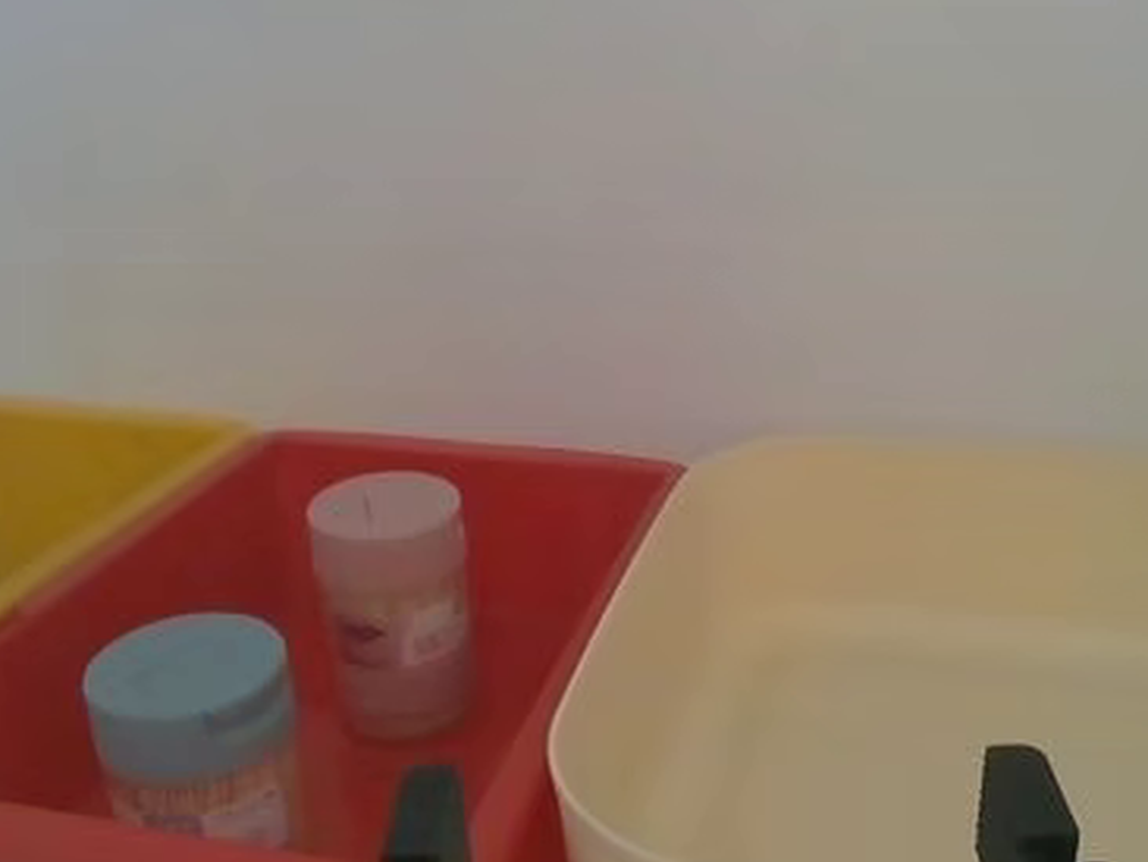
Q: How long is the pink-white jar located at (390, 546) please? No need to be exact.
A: It's 3 inches long.
